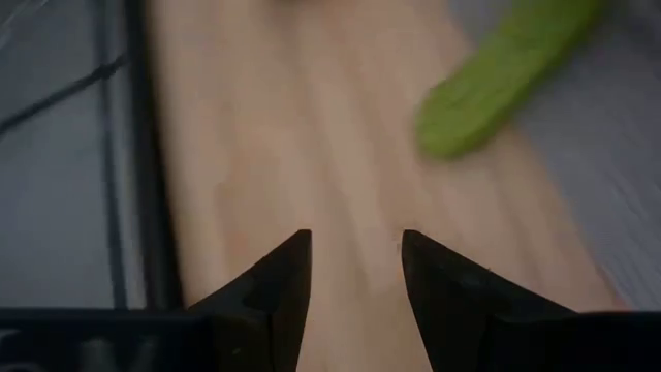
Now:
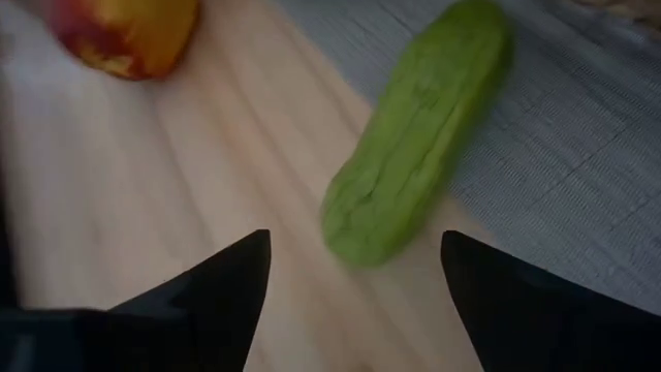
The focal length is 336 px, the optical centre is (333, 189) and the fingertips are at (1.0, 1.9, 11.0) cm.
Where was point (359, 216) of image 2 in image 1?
[444, 117]
